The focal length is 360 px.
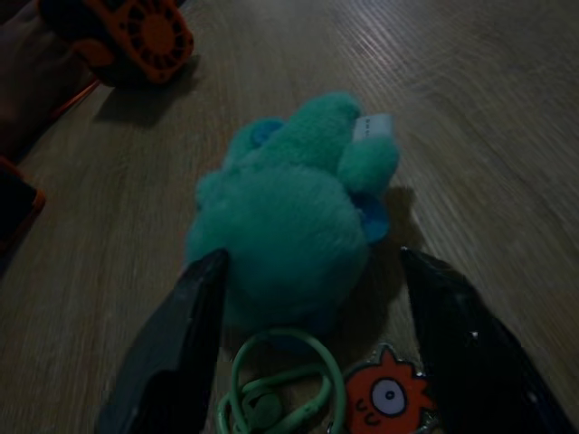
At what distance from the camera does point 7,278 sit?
10.02 inches

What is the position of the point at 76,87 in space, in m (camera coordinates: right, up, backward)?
(-0.237, 0.143, -0.398)

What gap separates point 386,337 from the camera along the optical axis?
0.12 m

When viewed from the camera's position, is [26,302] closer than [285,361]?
No

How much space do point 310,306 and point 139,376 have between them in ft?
0.19

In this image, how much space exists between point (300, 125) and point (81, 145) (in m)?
0.28

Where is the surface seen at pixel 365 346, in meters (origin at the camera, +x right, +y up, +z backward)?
(0.025, -0.044, -0.122)

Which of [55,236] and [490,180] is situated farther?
[55,236]

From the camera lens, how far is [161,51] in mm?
313

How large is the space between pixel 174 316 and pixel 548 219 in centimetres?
12.8

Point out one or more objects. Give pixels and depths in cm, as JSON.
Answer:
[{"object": "teal plush keychain", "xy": [289, 207], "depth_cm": 11.2}]

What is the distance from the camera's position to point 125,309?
0.624ft

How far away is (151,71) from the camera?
1.026 ft

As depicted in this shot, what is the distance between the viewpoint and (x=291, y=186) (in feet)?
0.38

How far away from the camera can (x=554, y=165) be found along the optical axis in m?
0.14

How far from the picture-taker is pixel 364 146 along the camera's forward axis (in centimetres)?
12.8

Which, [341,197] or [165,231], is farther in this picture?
[165,231]

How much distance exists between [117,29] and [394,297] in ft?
0.95
